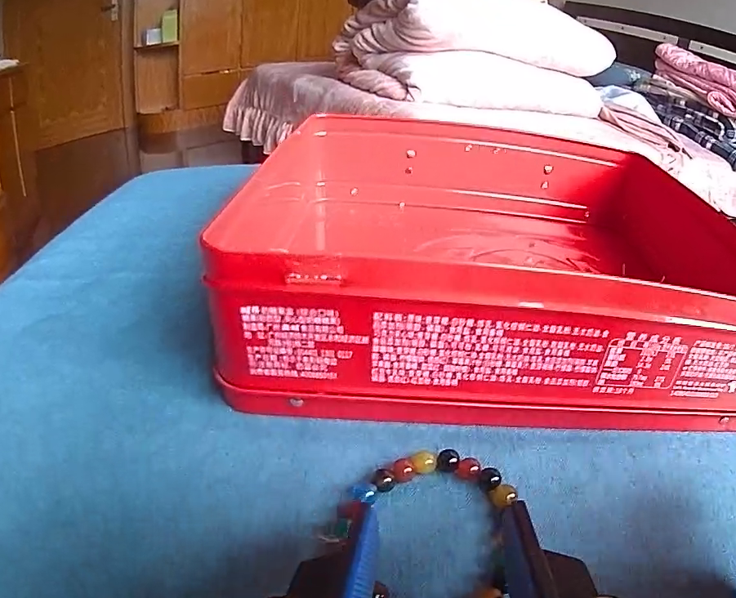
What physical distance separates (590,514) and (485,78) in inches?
45.81

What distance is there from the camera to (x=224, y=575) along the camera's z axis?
127mm

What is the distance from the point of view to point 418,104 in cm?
107.7

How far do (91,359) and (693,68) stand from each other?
76.06 inches

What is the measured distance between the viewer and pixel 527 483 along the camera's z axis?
15.8 cm

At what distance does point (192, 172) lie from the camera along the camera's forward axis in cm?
45.1

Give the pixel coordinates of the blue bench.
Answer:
(32, 484)

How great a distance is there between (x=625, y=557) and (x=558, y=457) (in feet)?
0.15

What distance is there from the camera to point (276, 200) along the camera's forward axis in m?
0.25

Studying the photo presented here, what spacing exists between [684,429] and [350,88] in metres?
1.28

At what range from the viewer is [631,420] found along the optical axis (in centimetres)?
17.7

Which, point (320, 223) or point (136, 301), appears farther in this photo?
point (320, 223)

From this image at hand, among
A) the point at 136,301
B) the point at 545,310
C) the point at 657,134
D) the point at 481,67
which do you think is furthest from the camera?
the point at 657,134

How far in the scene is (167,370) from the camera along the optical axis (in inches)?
8.16

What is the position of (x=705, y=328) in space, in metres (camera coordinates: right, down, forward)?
(0.121, 0.006, 0.152)

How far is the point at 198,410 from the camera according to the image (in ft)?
0.61

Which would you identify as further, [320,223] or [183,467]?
[320,223]

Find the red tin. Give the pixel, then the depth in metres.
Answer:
(497, 329), 0.159 metres

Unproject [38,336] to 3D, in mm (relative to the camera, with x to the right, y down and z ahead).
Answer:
(-179, 11, 229)
